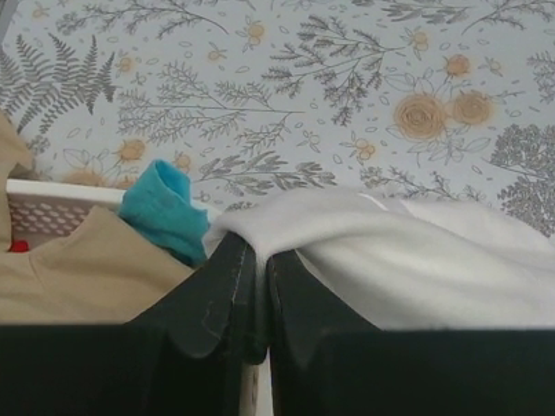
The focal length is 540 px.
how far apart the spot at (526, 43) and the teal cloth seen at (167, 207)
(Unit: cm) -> 32.2 cm
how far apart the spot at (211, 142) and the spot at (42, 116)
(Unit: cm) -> 15.2 cm
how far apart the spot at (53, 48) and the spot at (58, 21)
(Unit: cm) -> 2.9 cm
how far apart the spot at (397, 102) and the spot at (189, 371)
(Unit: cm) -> 41.0 cm
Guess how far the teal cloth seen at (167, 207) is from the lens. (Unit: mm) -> 314 mm
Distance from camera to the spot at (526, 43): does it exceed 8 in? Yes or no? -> yes
